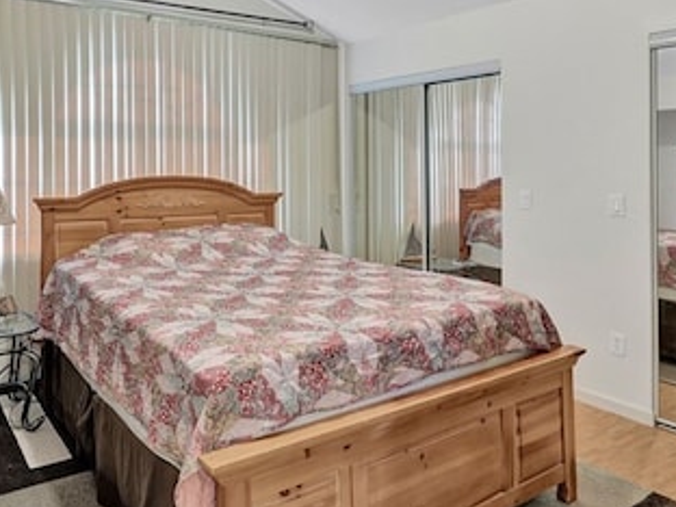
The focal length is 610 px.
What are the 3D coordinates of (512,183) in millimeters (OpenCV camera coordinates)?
(1015, -443, 3821)

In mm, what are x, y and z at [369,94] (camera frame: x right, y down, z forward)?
(226, -1258, 4745)

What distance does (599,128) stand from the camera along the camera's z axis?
3.37 metres

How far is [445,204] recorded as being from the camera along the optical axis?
4.40 metres

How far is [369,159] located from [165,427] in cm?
332

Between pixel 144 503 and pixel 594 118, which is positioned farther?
pixel 594 118

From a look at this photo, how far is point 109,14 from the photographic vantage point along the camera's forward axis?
354cm

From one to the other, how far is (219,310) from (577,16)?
2.50 metres

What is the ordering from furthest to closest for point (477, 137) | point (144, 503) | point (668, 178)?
1. point (477, 137)
2. point (668, 178)
3. point (144, 503)

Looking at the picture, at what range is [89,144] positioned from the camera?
3562 millimetres

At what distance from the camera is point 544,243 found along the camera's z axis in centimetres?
371

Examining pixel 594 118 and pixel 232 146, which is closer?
pixel 594 118

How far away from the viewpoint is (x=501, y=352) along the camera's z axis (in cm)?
241

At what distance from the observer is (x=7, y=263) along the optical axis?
335cm

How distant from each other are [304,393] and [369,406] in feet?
0.83

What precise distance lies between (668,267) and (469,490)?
173 centimetres

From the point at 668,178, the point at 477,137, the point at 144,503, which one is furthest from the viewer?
the point at 477,137

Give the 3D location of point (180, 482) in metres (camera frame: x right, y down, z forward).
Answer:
(-0.42, 0.59, 1.65)

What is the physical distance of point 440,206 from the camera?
14.5 feet

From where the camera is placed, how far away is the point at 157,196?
3732 mm

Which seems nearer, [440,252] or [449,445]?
[449,445]

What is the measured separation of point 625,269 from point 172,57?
9.58 feet

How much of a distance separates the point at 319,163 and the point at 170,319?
276 cm
